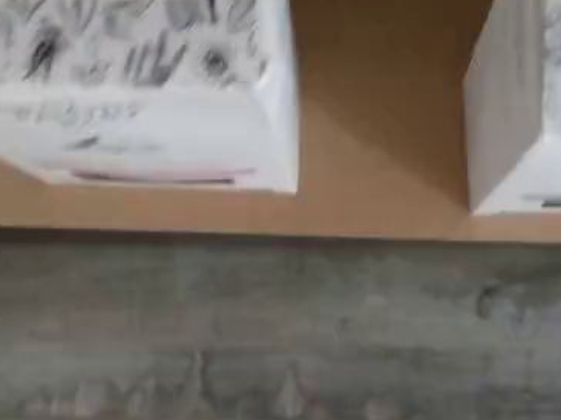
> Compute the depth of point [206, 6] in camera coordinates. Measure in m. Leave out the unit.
0.258
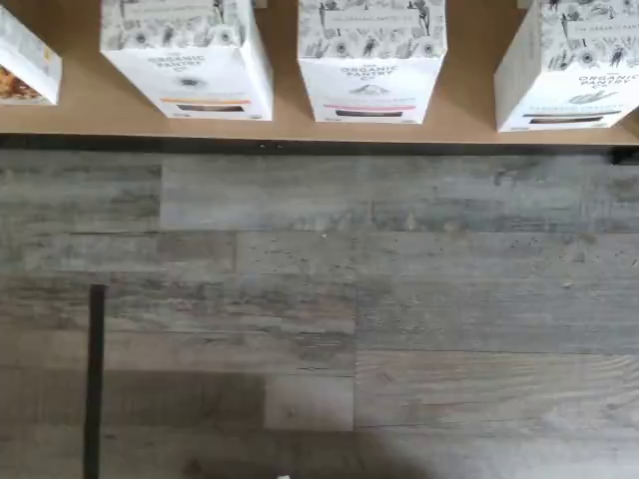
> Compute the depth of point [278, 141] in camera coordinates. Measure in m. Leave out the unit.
0.689
